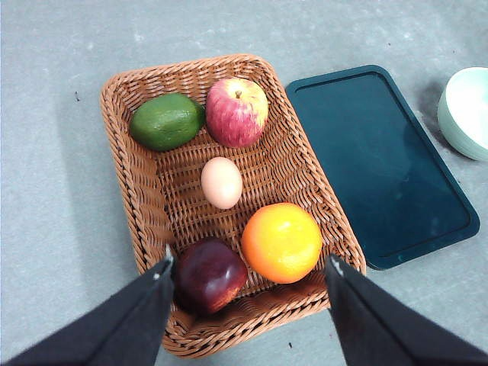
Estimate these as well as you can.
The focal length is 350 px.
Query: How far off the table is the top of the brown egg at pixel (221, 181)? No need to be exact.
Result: ~2 inches
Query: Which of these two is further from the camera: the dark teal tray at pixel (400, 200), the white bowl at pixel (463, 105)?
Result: The white bowl
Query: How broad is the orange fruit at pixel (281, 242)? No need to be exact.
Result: ~3 inches
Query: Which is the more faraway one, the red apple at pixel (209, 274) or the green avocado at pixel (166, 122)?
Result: The green avocado
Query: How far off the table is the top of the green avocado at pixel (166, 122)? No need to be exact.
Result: ~3 inches
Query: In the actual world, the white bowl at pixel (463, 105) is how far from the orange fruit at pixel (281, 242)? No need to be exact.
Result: ~15 inches
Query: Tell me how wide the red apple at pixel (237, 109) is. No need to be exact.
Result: ~3 inches
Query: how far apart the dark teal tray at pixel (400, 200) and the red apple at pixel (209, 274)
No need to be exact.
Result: ~10 inches
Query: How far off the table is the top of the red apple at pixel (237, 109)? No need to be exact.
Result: ~3 inches
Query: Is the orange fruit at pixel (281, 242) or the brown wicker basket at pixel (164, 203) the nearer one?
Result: The orange fruit
